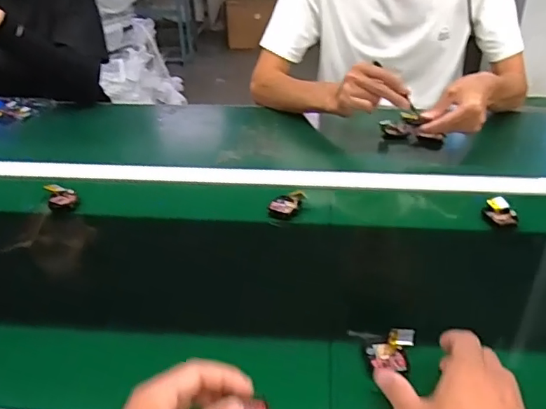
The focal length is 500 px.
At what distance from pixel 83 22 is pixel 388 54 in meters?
0.619

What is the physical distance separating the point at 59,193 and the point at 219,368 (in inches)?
17.12

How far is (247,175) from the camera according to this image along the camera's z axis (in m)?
0.834

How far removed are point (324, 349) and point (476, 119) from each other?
1.461 feet

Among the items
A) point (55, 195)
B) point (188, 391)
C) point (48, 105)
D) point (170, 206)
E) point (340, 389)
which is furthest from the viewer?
point (48, 105)

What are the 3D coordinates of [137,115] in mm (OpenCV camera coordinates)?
(-277, -181, 1040)

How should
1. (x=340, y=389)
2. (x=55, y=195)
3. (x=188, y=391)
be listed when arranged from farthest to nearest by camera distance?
1. (x=55, y=195)
2. (x=340, y=389)
3. (x=188, y=391)

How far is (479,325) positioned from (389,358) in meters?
0.634

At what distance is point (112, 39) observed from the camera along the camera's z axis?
1576 millimetres

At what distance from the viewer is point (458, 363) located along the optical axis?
0.372 m

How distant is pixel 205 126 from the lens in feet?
3.342

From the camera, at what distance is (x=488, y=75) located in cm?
78.7

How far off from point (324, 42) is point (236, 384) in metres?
0.784

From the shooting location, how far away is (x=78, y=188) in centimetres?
71.6

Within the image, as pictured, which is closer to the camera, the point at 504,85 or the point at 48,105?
the point at 504,85

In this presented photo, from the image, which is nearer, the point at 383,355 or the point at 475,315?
the point at 383,355

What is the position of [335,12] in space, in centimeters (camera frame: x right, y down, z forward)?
(11.9, -36.6, 95.7)

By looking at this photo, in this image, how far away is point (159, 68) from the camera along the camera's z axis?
1867 mm

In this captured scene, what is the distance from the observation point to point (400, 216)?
2.986 ft

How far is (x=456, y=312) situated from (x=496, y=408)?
0.744m

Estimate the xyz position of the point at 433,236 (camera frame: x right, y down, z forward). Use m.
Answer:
(0.333, 0.066, 1.036)

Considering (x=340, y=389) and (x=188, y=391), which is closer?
(x=188, y=391)

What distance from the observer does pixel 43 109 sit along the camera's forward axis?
0.978m
